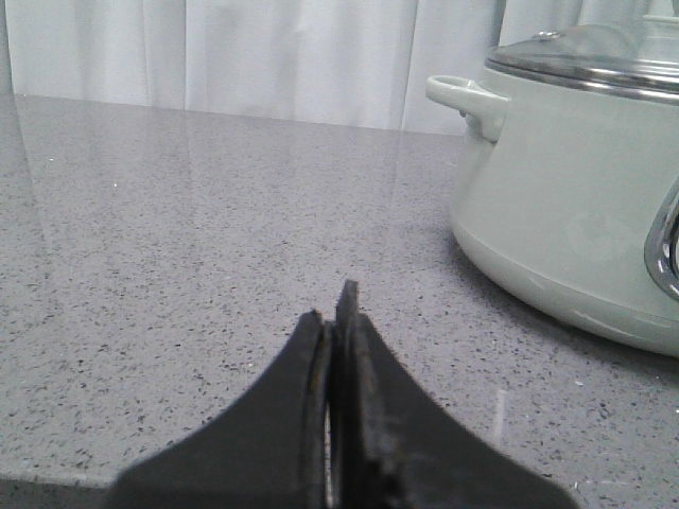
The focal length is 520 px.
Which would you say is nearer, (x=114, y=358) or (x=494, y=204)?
(x=114, y=358)

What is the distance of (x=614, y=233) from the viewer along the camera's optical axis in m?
0.249

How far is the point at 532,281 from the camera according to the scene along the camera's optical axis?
28.3 cm

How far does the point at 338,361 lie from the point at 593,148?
0.192 m

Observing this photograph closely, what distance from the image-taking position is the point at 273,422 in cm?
7.2

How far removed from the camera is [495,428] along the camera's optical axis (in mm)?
223

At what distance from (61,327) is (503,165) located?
9.78 inches

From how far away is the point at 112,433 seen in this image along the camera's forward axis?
0.670ft

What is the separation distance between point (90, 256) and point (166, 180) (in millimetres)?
159

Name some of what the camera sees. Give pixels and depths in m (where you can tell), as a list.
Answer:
- small side handle (466, 100): 0.293 m
- steel-rimmed glass lid (593, 58)
- large round pale grey-green pot (574, 212): 0.260 m
- speckled grey stone worktop (190, 244): 0.362 m

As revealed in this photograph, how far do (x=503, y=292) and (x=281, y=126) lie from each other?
0.475 metres

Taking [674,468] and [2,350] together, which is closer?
[674,468]

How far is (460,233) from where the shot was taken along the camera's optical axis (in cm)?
33.6

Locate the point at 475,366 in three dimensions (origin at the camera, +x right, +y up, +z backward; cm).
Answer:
(6.8, -6.8, -26.1)

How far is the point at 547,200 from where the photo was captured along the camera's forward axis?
0.270 meters

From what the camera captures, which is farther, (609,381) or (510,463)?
(609,381)

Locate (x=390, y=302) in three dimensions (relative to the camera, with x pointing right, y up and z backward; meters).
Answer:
(0.030, -0.043, -0.312)

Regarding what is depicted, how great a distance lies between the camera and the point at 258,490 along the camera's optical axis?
54 mm
